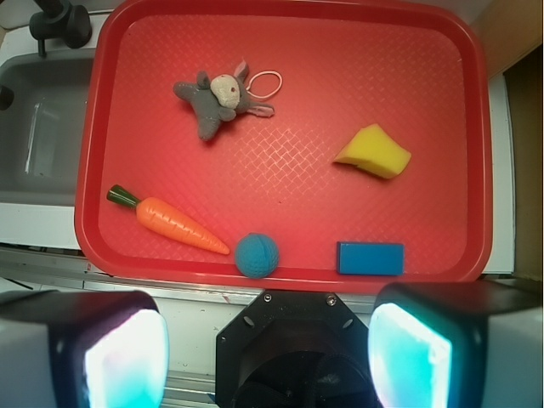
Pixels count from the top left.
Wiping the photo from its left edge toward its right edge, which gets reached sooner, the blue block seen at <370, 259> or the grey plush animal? The grey plush animal.
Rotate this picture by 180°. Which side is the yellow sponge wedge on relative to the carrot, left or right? Left.
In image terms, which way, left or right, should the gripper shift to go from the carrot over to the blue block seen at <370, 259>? Right.
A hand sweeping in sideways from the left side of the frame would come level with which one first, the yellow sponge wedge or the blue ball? The blue ball.
